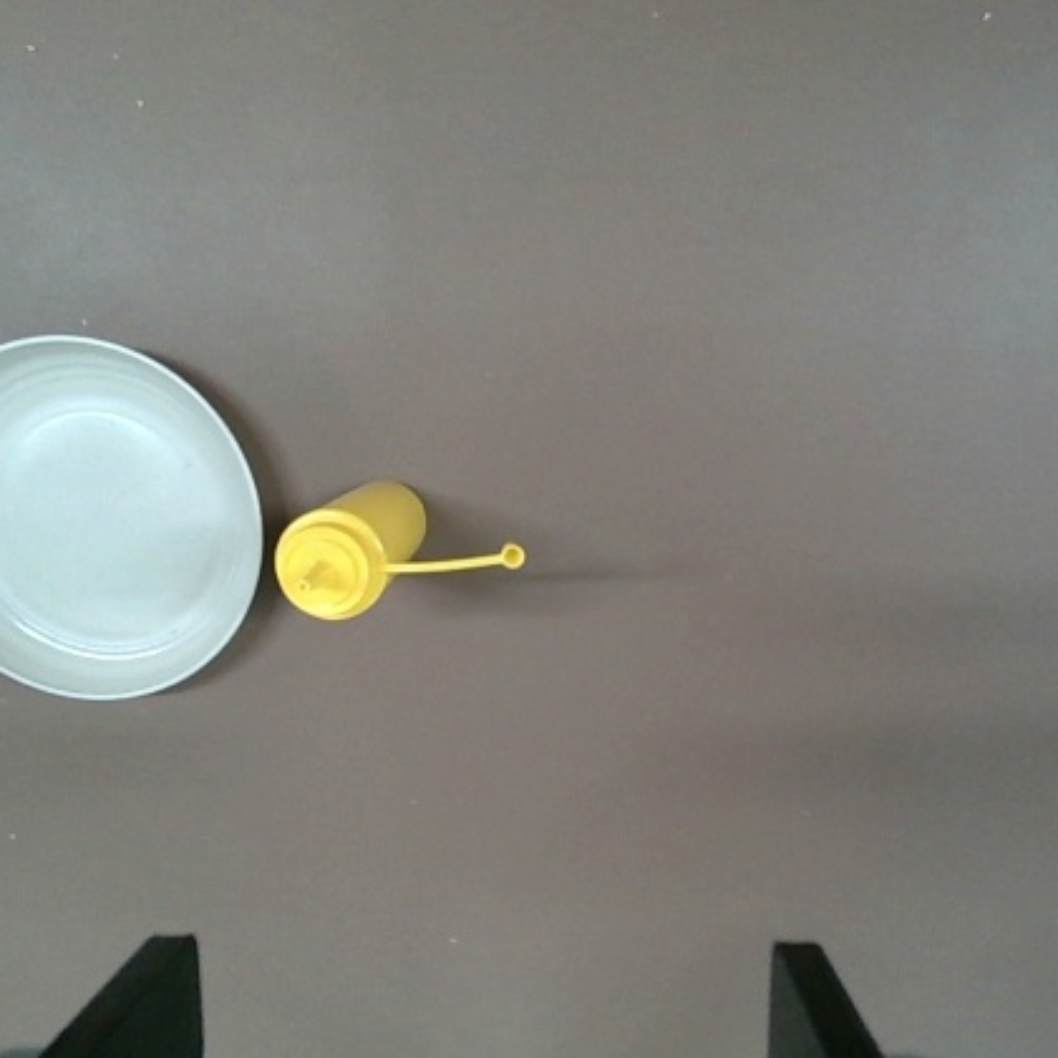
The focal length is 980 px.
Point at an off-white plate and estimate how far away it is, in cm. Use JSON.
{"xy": [79, 505], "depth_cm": 53.8}
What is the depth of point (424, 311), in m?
0.520
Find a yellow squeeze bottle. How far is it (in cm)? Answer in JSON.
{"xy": [341, 552], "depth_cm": 39.8}
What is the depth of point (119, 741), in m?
0.579
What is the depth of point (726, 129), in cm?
49.8
